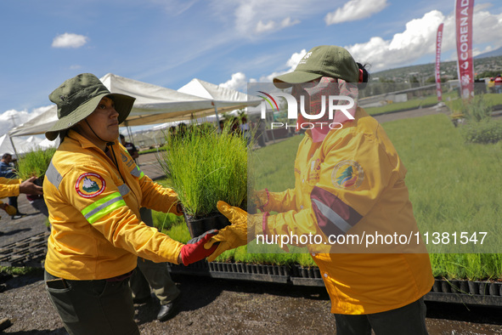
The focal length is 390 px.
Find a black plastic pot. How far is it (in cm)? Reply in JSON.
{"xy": [205, 223], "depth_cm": 154.8}
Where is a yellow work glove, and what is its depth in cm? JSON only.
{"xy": [233, 229], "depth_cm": 146.2}
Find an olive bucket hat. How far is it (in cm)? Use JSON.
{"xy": [83, 102], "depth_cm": 165.6}
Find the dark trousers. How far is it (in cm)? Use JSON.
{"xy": [152, 274], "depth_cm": 288.6}
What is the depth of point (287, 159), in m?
1.406
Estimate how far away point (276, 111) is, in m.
1.265
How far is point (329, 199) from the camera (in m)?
1.258
